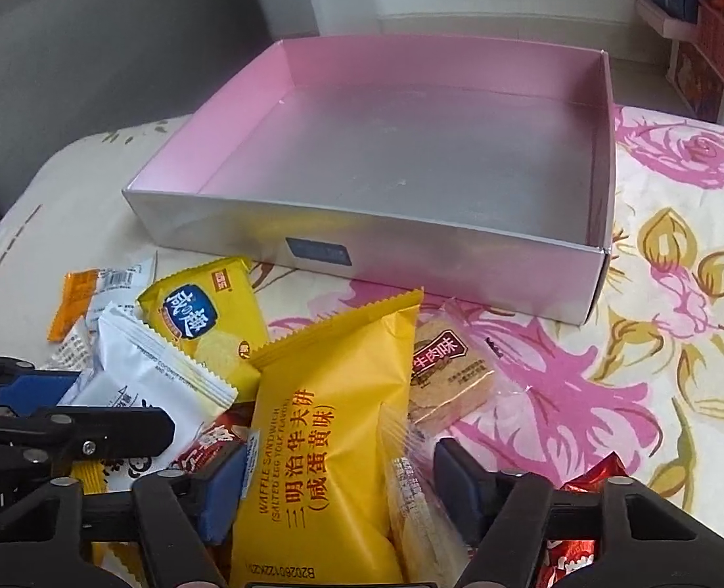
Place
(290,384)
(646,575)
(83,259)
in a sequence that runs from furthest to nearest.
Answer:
(83,259), (290,384), (646,575)

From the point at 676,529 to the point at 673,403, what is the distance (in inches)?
5.04

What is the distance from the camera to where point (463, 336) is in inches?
7.16

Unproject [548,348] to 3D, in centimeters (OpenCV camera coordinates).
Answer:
(7.9, 2.2, 19.5)

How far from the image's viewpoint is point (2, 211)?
1.499 feet

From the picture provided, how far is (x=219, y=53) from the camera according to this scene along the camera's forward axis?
854mm

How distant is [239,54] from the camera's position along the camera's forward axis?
92.8cm

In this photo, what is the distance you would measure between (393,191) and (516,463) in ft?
0.539

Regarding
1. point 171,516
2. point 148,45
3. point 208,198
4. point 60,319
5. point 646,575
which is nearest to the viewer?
point 646,575

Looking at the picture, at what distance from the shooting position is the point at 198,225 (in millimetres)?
251

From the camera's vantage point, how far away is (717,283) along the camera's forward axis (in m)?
0.200

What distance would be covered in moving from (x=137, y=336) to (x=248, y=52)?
973 mm

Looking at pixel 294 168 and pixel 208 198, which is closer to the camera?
pixel 208 198

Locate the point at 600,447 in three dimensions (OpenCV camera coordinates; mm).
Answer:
(92, 57, 165)

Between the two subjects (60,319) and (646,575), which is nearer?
(646,575)

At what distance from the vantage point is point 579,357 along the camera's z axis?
190 mm

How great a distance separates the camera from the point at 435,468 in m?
0.126

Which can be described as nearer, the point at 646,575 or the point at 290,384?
the point at 646,575

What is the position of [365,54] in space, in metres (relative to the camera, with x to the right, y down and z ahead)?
(0.004, -0.183, 0.342)

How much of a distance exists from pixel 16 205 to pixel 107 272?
0.219 m

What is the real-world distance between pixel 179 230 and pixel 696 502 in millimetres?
284

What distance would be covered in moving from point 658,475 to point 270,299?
0.635 feet

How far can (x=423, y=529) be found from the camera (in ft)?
0.379
